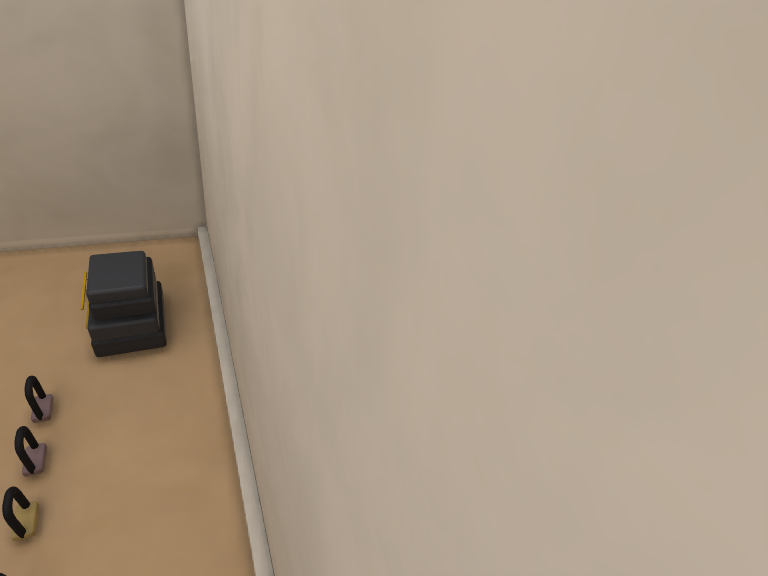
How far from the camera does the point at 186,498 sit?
149.4 centimetres

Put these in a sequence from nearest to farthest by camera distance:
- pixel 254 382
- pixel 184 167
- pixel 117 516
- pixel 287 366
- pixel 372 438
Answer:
1. pixel 372 438
2. pixel 287 366
3. pixel 254 382
4. pixel 117 516
5. pixel 184 167

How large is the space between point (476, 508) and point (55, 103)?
2303mm

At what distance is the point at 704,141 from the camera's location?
0.334 ft

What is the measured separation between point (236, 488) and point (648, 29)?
5.587 feet

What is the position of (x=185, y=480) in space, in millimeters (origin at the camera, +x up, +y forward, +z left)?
(-640, 1535, 660)

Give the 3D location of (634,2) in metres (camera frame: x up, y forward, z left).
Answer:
(0.070, 0.112, -0.061)

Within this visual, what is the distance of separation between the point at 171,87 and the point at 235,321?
3.864 ft

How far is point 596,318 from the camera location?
0.445 feet

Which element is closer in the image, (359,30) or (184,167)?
(359,30)

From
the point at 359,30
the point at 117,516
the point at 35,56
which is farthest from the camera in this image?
the point at 35,56

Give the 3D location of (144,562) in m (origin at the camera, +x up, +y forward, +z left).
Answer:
(-0.800, 1.344, 0.698)

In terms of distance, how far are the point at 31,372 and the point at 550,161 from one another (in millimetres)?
2135

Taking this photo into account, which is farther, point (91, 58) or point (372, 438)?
point (91, 58)

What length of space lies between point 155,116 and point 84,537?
1.638 metres

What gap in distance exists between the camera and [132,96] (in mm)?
1946

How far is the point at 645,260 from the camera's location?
0.119m

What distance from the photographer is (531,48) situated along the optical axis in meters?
0.146

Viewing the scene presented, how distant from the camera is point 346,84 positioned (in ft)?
0.980

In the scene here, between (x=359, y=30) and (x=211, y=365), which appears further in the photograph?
(x=211, y=365)

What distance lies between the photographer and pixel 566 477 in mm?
156

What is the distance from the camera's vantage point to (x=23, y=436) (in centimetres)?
140.0

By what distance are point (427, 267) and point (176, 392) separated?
1797mm
